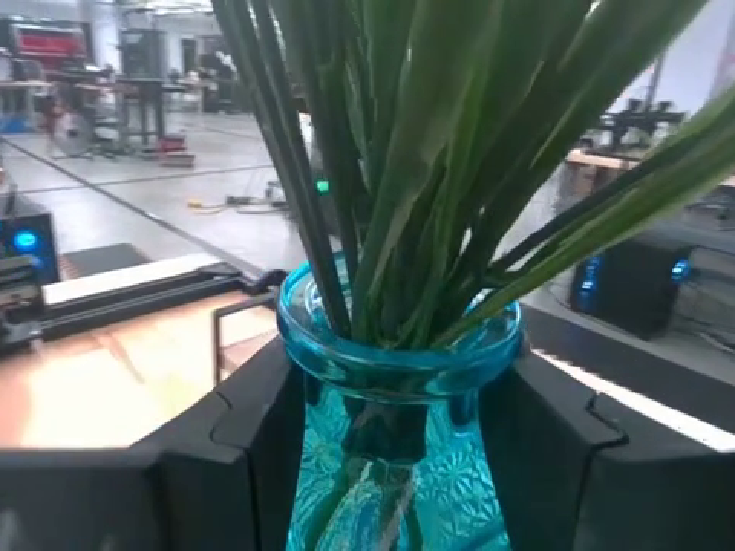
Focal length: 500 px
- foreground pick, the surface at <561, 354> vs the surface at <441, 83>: The surface at <441, 83>.
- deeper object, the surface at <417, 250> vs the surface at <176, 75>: The surface at <176, 75>.
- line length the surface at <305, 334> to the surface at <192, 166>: 18.1 ft.
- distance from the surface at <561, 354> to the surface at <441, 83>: 8.5 ft.
